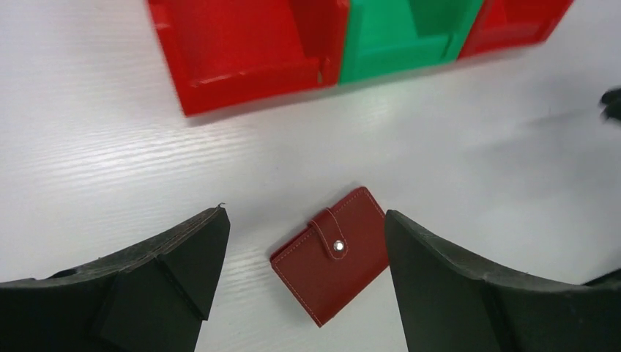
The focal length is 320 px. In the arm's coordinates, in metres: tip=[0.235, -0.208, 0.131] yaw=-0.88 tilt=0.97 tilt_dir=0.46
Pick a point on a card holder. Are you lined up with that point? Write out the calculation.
Card holder: pixel (330, 260)
Going straight down, the gripper lands at: (264, 205)
Offset right in the picture ≈ 0.053 m
Offset up in the picture ≈ -0.045 m
Picture right, in the arm's axes = (cos(yaw), sin(yaw)) = (cos(-0.88), sin(-0.88)) = (0.637, -0.771)
Picture up, in the arm's axes = (-sin(yaw), cos(yaw)) = (0.771, 0.637)
Move = offset right × picture right + offset up × picture up = 0.053 × (0.637, -0.771) + (-0.045) × (0.771, 0.637) = (-0.001, -0.070) m
Target = tip + move = (0.235, -0.208) + (-0.001, -0.070) = (0.234, -0.278) m
Length of the move = √((-0.001)² + (-0.070)²) = 0.070 m
Lined up (within 0.02 m)? 0.070 ≥ 0.02, so no
